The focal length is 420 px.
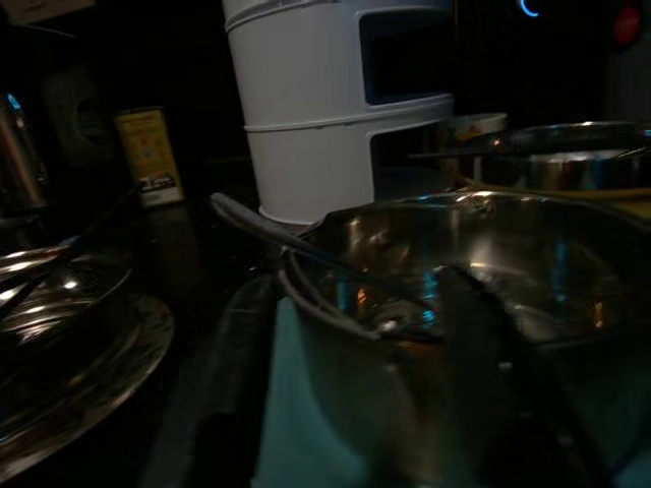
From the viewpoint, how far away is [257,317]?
8.3 centimetres

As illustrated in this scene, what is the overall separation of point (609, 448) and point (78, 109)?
0.62 meters

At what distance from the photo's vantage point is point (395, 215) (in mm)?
211

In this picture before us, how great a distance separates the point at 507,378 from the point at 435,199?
6.45 inches

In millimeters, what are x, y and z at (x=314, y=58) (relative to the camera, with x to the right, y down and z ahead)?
(-10, -159, 372)

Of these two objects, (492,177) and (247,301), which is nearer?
(247,301)

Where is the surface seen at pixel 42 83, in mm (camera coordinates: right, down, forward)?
(-342, -183, 501)

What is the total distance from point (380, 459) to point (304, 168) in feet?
1.02

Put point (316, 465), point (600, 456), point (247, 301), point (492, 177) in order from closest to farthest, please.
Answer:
point (600, 456) < point (247, 301) < point (316, 465) < point (492, 177)

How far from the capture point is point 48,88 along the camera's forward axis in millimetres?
506

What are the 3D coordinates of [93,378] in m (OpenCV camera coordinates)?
(-0.118, 0.073, 0.208)

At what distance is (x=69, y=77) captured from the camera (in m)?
0.52

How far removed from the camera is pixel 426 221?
21.9 centimetres

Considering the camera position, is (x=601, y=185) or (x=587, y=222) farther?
(x=601, y=185)

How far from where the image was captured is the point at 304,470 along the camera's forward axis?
0.14 m

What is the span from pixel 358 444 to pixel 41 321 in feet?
0.77

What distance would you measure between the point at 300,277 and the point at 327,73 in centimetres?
27.9

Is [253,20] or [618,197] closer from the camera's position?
[618,197]

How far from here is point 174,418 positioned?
0.207 feet

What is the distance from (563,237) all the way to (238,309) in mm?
171

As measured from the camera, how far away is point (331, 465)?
0.15 metres

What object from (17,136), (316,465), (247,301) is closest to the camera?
(247,301)

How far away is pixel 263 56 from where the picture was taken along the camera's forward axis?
394mm
